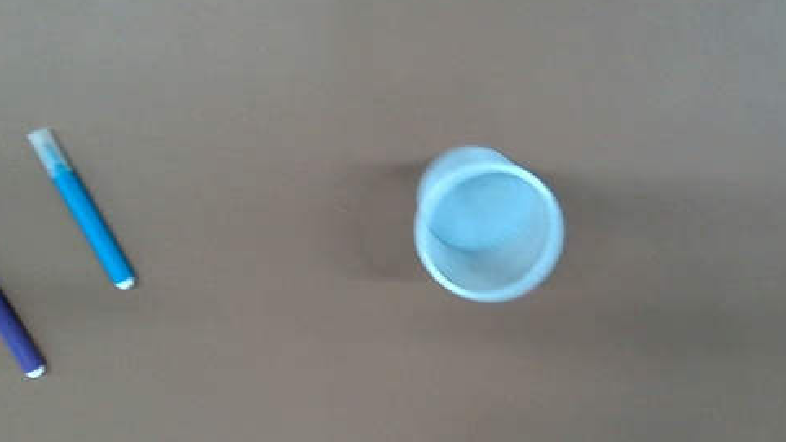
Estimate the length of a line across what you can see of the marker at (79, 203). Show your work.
True size ~ 13.5 cm
Opposite edges: (37, 131), (129, 287)
Size in the image = sqrt((129 - 37)**2 + (287 - 131)**2) = 181 px
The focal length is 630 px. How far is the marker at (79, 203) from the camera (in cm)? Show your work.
Distance from the camera = focal length * true size / size in the image = 630 * 13.5 / 181 = 47.0 cm
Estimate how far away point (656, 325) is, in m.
0.52
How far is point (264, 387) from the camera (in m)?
0.54
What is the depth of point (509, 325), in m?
0.52
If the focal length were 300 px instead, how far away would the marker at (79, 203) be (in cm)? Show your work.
Distance from the camera = focal length * true size / size in the image = 300 * 13.5 / 181 = 22.4 cm
